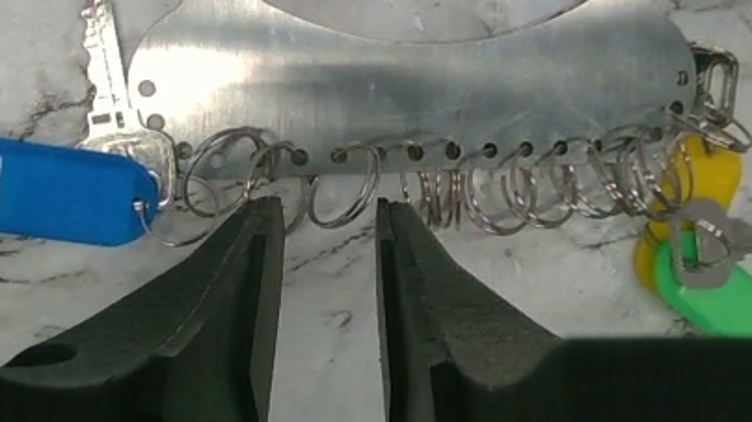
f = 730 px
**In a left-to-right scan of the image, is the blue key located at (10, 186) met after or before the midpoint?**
Before

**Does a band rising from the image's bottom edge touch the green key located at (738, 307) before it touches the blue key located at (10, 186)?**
Yes

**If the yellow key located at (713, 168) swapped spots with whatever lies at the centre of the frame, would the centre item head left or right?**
Right

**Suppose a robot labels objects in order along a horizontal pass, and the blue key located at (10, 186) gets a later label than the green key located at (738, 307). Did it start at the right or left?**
Right

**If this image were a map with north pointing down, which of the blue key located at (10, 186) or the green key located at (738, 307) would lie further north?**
The green key

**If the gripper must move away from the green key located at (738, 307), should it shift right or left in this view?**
Left

